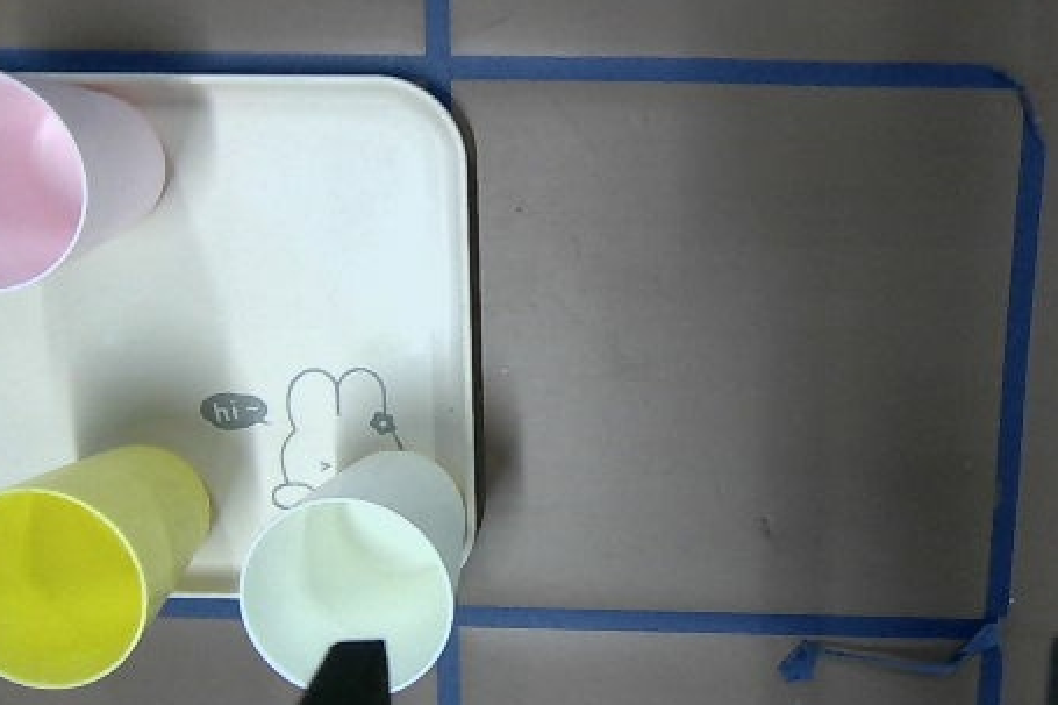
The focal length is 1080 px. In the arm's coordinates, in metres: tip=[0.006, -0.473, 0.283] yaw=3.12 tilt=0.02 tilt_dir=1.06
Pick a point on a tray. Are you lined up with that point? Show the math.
Tray: pixel (275, 329)
Spot straight below the gripper: (686, 320)
Gap right in the image ≈ -0.172 m
Gap up in the image ≈ 0.000 m
Image right, in the arm's axes = (cos(yaw), sin(yaw)) = (cos(3.12), sin(3.12)) = (-1.000, 0.022)
Image up, in the arm's axes = (-sin(yaw), cos(yaw)) = (-0.022, -1.000)
Move = gap right · image right + gap up · image up = -0.172 · (-1.000, 0.022) + 0.000 · (-0.022, -1.000) = (0.172, -0.004) m
Target = tip + move = (0.006, -0.473) + (0.172, -0.004) = (0.178, -0.477) m
Length of the move = √(0.172² + (-0.004)²) = 0.172 m
Lined up (within 0.02 m)? 0.172 ≥ 0.02, so no
